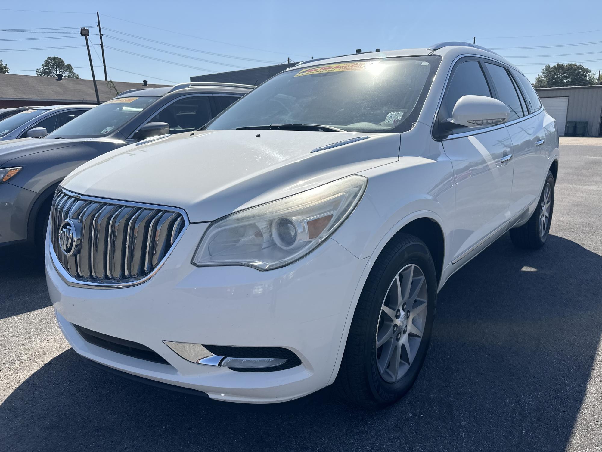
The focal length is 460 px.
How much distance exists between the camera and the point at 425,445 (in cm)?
206

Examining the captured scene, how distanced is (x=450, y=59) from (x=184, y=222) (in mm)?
2243

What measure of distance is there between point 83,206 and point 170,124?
129 inches

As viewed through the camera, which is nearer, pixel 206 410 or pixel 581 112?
pixel 206 410

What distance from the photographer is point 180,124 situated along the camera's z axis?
5.34 metres

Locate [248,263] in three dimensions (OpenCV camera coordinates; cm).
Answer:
(-20, 14, 173)

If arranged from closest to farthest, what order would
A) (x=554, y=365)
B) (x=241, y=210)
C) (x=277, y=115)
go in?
(x=241, y=210)
(x=554, y=365)
(x=277, y=115)

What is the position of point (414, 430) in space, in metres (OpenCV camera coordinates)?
(0.53, 0.96, 2.16)

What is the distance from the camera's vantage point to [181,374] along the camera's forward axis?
1849 mm

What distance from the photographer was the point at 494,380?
255 centimetres

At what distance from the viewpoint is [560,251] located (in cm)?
482

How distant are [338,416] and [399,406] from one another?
0.32 m

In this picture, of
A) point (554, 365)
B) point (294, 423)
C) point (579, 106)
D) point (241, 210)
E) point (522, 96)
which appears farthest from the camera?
point (579, 106)

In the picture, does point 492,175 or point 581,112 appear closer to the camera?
point 492,175

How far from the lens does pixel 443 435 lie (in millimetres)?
2127

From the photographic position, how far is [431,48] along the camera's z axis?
3.24 metres

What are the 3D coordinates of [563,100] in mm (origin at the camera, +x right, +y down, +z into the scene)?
(19365, -9277, 34062)

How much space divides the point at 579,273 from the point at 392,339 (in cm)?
280

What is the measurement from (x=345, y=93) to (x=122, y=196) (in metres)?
1.66

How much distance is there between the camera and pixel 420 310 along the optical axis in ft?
8.16

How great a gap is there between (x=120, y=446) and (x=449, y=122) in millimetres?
2407

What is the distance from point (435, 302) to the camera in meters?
2.56
